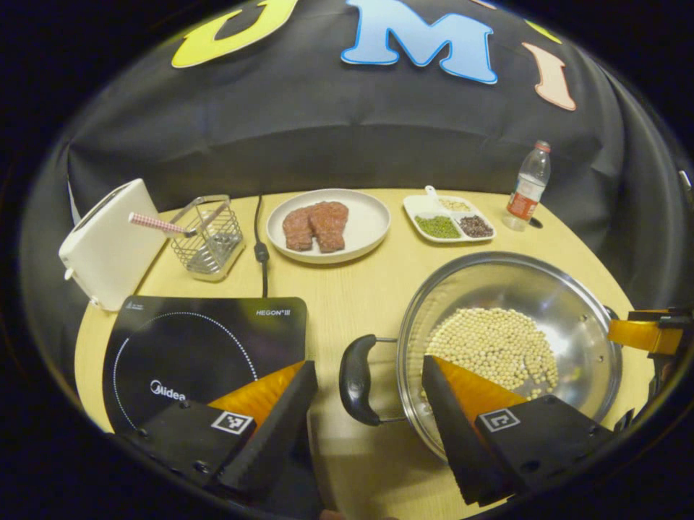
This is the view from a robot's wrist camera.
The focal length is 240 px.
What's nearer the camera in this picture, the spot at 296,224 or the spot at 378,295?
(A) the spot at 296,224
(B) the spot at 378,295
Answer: (B) the spot at 378,295
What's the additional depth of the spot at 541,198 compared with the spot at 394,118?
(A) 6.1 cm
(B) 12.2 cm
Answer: (B) 12.2 cm
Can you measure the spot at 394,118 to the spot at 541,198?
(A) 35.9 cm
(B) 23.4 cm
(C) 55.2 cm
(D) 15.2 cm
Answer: (C) 55.2 cm
